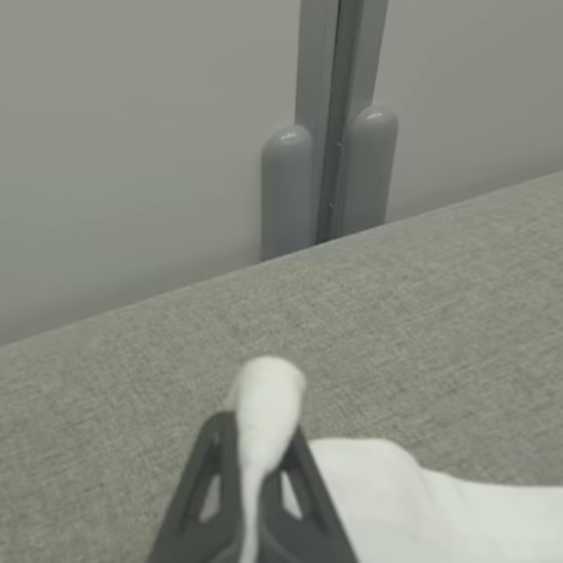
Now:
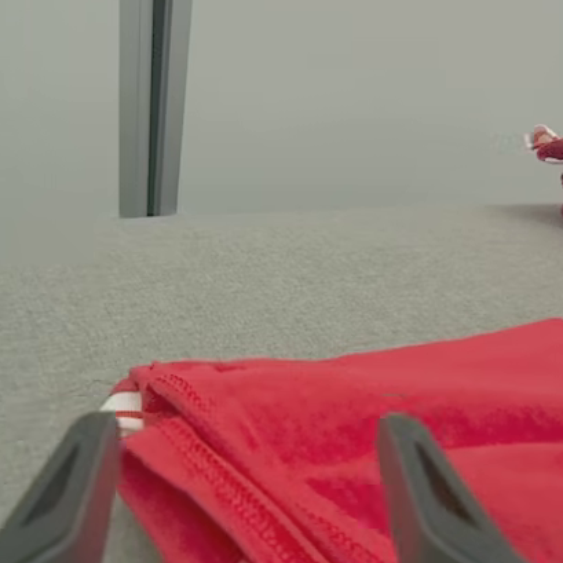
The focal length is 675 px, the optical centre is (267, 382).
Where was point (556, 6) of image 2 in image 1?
out of view
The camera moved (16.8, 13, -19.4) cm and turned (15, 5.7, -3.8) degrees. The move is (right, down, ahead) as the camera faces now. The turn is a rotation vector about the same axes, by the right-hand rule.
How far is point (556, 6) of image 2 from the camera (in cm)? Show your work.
Match in image 1: out of view, so can't triangulate
Depth ≈ 75.7 cm
